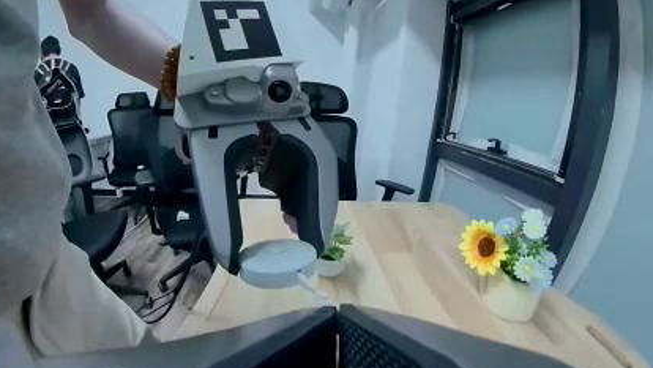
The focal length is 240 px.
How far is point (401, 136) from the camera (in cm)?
134.0
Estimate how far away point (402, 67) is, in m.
1.21
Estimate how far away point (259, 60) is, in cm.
14.4
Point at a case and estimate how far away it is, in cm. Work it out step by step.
Pixel: (275, 259)
Edges: (240, 263), (316, 263)
Size in the image = 316 − 240 = 76 px
Actual size ≈ 4.5 cm
Distance from the camera = focal length × actual size ÷ size in the image = 240 × 4.5 ÷ 76 = 14.2 cm
